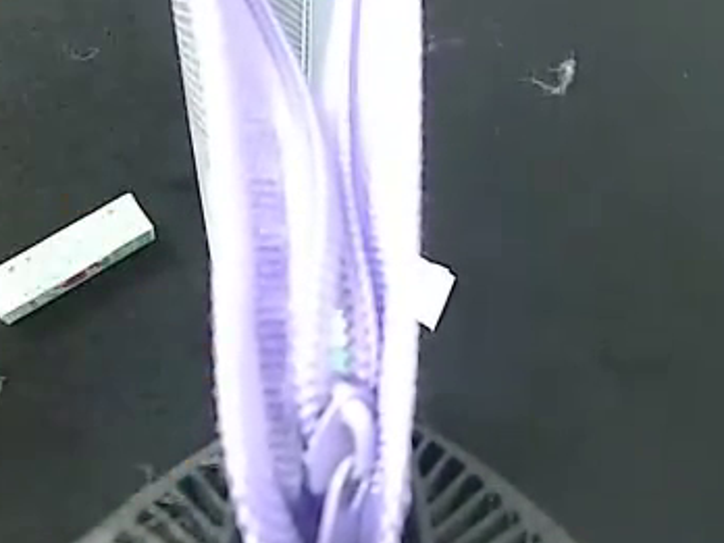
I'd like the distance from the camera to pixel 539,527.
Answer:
I'd estimate 10.4 cm.
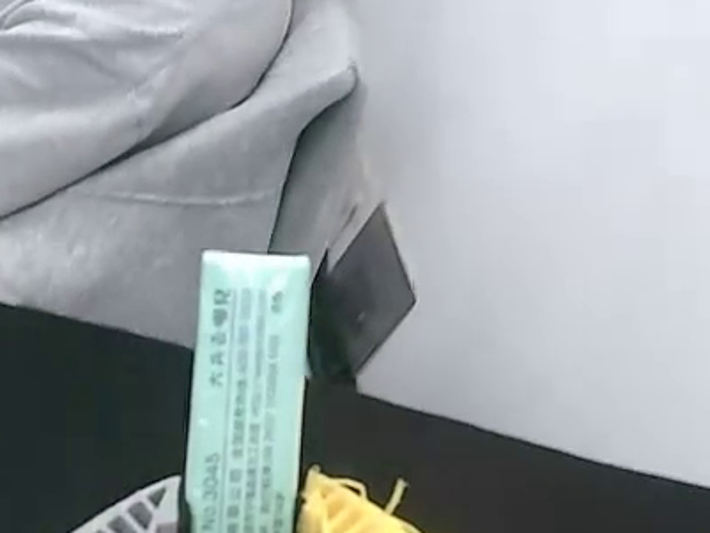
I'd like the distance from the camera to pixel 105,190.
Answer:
I'd estimate 50.1 cm.
